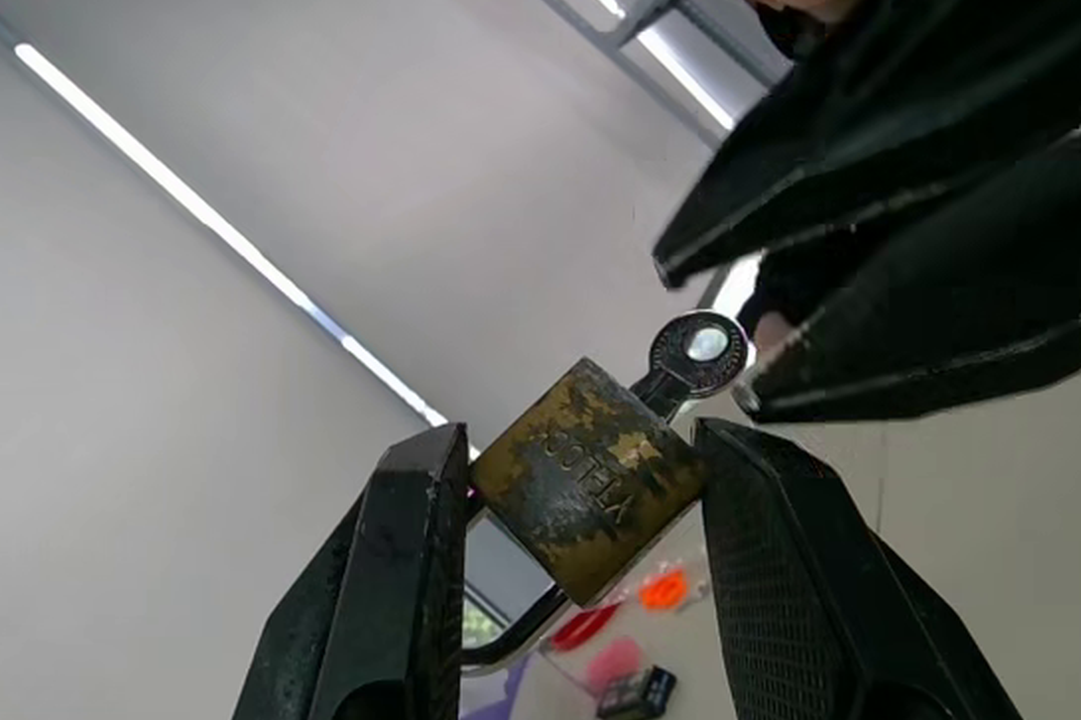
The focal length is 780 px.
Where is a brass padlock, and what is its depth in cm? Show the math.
Location: (590, 471)
Opposite edges: (522, 546), (655, 413)
Size in pixels = √((655 - 522)² + (546 - 413)²) = 188 px
Actual size ≈ 2.4 cm
Depth = focal length · actual size / size in pixels = 780 · 2.4 / 188 = 10.0 cm
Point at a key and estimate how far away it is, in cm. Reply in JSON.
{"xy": [693, 352], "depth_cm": 11.1}
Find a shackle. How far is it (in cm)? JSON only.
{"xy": [512, 631], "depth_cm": 11.1}
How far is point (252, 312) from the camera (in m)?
0.939
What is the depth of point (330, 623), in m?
0.067
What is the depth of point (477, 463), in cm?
10.4
